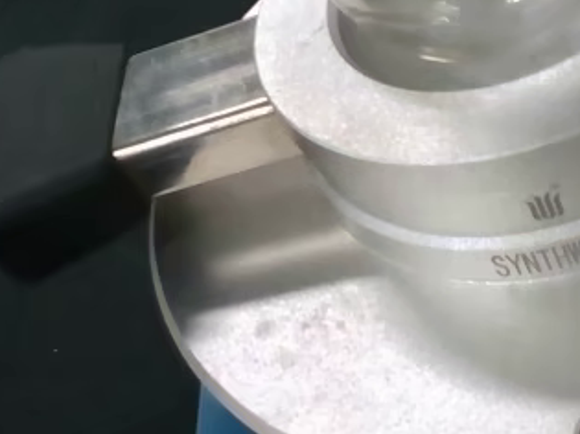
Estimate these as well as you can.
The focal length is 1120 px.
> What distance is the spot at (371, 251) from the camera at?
7.0 inches
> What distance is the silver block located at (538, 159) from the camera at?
5.8 inches
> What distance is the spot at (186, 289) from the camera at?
7.5 inches
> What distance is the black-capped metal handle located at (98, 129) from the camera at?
7.5 inches
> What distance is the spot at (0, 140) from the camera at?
7.8 inches
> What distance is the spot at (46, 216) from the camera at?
7.3 inches
